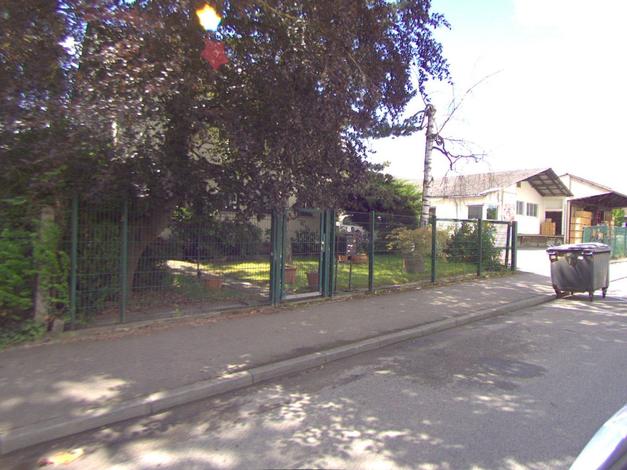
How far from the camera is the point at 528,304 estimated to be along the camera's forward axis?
851 centimetres

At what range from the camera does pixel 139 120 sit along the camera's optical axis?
4.15 metres

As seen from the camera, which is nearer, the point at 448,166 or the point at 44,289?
the point at 44,289

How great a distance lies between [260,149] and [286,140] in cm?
52

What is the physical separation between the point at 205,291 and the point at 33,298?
8.89ft

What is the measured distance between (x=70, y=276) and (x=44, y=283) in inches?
26.8

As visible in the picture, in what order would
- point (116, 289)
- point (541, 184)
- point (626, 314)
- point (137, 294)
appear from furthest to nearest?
1. point (541, 184)
2. point (626, 314)
3. point (137, 294)
4. point (116, 289)

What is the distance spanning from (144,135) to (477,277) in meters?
9.89

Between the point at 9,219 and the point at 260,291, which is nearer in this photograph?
the point at 9,219

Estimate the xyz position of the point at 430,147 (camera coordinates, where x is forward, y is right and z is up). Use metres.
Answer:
(13.60, 4.06, 2.92)

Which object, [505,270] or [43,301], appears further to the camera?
[505,270]

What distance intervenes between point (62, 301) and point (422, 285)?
25.0ft

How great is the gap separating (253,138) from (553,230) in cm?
4136

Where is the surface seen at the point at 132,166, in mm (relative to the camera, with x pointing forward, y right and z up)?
(5488, -2583, 937)

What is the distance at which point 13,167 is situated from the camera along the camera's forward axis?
14.9ft

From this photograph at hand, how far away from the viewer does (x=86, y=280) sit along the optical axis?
213 inches

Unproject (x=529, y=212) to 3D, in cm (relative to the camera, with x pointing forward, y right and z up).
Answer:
(3715, 2034, 201)

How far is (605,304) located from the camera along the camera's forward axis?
27.9ft

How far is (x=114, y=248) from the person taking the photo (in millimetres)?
5579

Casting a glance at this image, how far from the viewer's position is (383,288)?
859cm

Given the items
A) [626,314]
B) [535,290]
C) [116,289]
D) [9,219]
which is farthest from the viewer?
[535,290]

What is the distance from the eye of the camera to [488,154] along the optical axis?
14122 mm

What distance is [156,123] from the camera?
4493mm
